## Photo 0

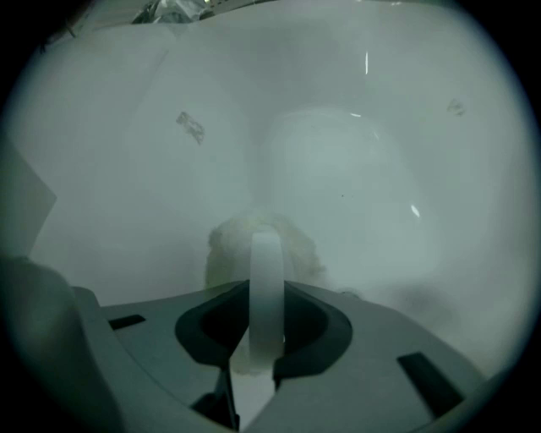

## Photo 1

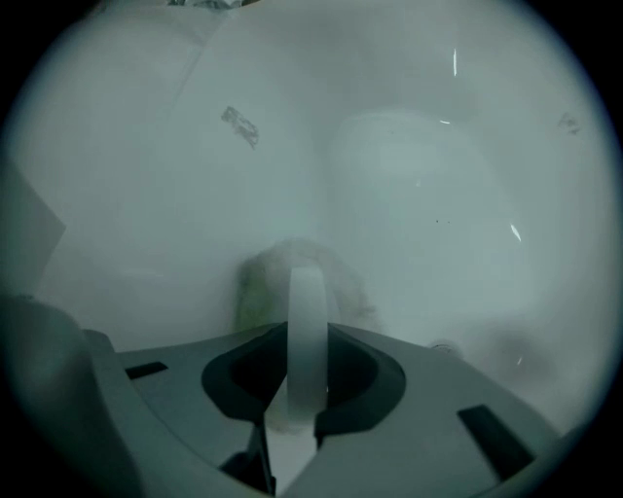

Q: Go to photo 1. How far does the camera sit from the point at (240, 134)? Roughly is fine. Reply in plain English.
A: Close to 6 inches.
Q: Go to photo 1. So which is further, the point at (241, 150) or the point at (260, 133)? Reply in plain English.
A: The point at (260, 133) is deeper.
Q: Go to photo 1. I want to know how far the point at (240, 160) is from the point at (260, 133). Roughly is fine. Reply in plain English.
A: They're about 3 inches apart.
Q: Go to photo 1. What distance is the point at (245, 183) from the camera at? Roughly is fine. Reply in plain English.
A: The camera is 6 inches from the point at (245, 183).
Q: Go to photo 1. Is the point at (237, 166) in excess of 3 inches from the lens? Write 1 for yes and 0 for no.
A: 1
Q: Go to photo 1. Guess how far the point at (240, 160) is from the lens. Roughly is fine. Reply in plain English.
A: Approximately 6 inches.
